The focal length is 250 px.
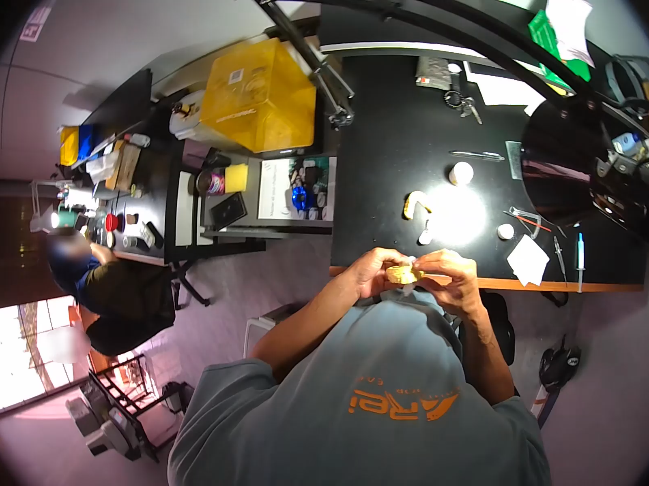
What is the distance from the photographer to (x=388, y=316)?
38.5 cm

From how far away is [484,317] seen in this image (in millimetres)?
339

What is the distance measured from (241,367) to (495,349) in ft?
1.388

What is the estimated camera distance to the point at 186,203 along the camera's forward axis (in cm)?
89.0

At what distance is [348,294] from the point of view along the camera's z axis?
42.3 centimetres

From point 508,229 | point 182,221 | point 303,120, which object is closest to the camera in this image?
point 508,229

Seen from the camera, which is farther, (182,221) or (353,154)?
(182,221)

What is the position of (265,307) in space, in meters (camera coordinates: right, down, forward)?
(-0.373, 0.408, 1.513)

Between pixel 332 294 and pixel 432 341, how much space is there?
18.7 centimetres

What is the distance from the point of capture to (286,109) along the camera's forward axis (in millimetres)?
691

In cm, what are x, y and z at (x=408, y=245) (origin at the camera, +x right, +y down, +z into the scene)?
(18.9, 0.4, 54.0)

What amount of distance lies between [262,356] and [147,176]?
888 millimetres

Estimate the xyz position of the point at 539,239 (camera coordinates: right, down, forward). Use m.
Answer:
(0.531, -0.014, 0.445)

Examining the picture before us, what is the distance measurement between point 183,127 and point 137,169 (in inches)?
16.63

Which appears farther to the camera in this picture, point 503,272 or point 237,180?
point 237,180

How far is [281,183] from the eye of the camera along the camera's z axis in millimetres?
824

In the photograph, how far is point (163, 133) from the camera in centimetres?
78.3

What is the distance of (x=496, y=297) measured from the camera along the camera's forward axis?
86.3cm

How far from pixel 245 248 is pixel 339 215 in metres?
1.037

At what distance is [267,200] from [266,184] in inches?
2.28

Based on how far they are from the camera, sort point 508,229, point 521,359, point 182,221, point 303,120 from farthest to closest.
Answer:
point 521,359 > point 182,221 > point 303,120 > point 508,229

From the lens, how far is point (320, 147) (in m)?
0.790

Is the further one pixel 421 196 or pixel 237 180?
pixel 237 180
